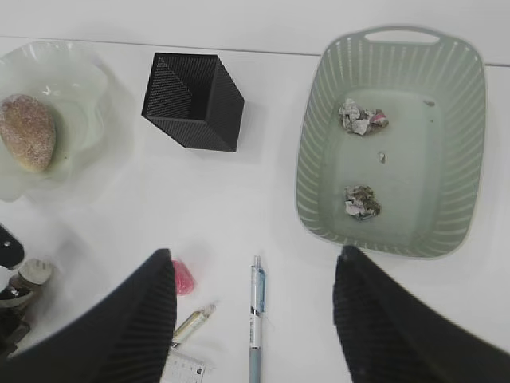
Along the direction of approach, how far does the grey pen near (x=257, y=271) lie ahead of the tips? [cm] 25.6cm
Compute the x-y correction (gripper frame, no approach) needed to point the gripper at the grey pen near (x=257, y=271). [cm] right by 1.0cm; down by 20.6cm
